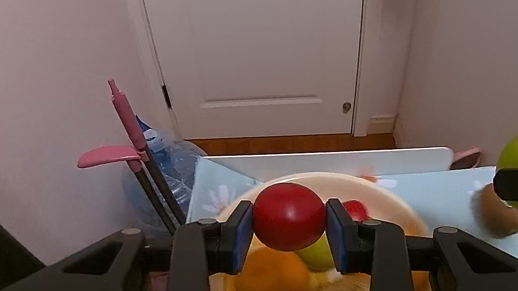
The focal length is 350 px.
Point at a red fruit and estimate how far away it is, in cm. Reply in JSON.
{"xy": [288, 220], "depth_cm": 13.4}
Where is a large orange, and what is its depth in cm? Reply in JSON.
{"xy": [272, 276], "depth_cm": 24.0}
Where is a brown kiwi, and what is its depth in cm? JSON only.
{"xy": [503, 220], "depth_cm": 29.0}
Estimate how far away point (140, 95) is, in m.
1.237
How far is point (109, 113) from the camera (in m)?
1.002
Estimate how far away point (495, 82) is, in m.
0.691
